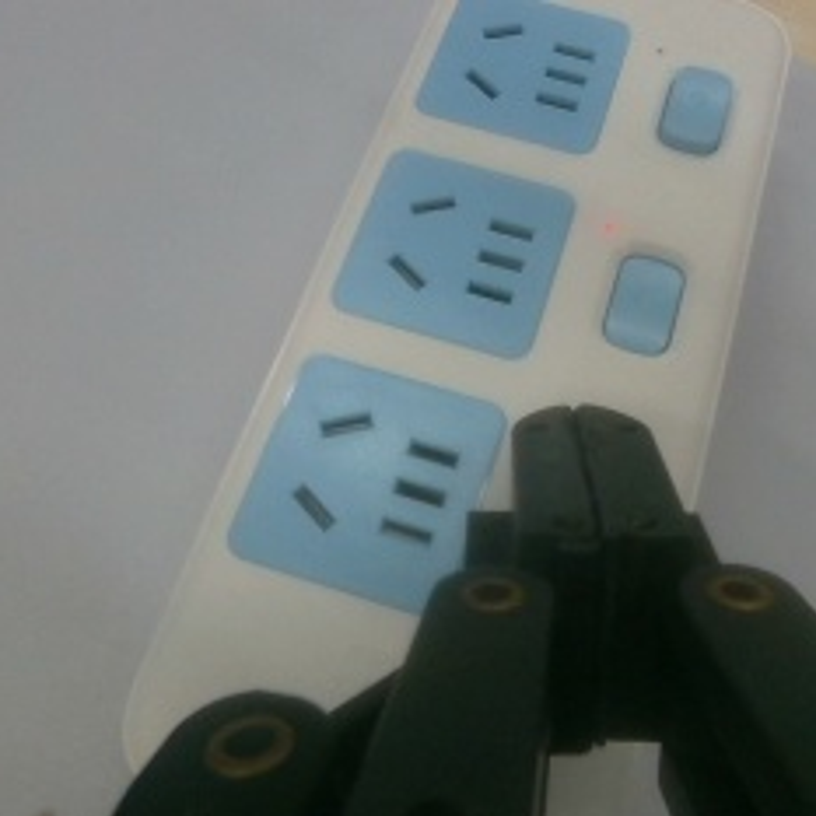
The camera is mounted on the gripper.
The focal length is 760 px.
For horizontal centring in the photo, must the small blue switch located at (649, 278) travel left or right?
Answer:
left
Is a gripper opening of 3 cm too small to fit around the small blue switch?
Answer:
No
